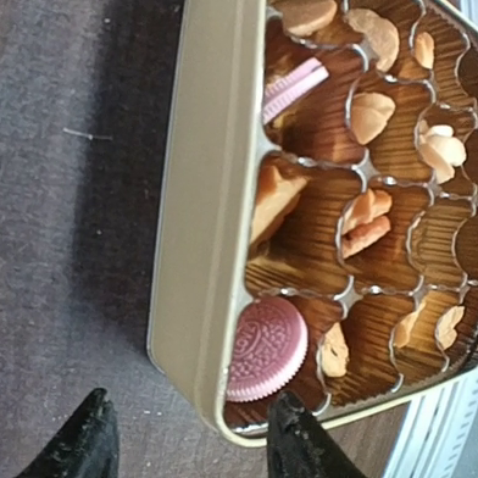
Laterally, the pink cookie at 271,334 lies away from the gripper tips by 0.027 metres right.
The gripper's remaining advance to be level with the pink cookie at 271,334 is 0.041 metres.
